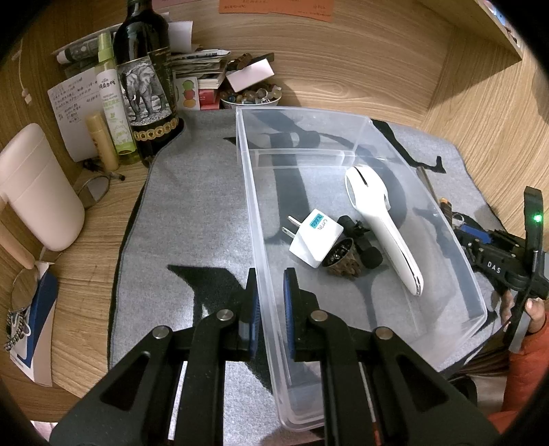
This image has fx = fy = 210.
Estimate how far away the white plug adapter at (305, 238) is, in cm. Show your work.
Physical size ≈ 4.1 cm
Endpoints: (294, 255), (323, 213)
Size in pixels = sqrt((323 - 294)^2 + (255 - 213)^2) = 51 px
Depth = focal length * physical size / size in pixels = 210 * 4.1 / 51 = 16.9 cm
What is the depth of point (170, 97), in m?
0.204
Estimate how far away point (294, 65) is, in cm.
33.0
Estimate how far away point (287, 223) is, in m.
0.208
